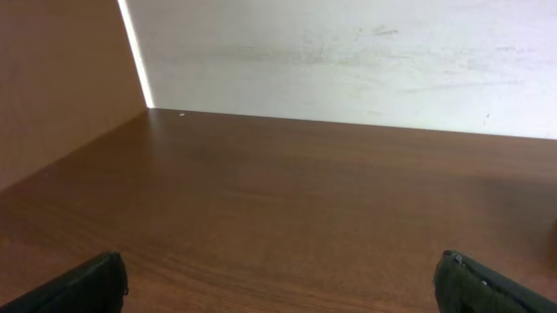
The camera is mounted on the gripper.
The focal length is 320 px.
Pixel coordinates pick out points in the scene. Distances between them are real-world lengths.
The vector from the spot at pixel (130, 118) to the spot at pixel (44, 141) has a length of 8.0 in.
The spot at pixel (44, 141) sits 21.3 in from the camera.
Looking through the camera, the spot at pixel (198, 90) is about 28.2 in away.
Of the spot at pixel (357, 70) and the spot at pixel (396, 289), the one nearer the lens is the spot at pixel (396, 289).
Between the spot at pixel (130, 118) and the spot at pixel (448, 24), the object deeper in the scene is the spot at pixel (130, 118).
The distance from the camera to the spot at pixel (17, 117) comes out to 19.6 in.
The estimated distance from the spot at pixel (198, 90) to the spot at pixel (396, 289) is 22.8 in.
